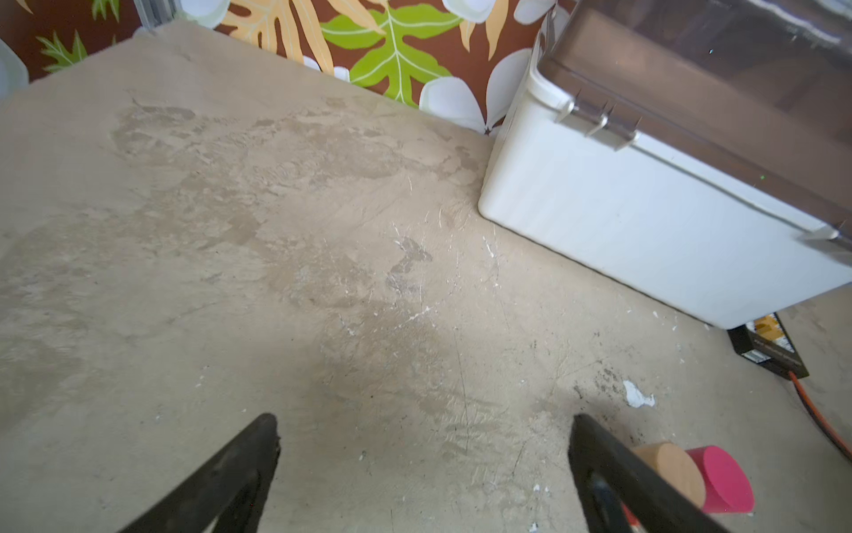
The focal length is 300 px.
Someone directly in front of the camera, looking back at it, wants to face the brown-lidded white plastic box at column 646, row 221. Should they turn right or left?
left
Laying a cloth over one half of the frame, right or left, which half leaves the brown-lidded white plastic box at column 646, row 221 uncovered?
left
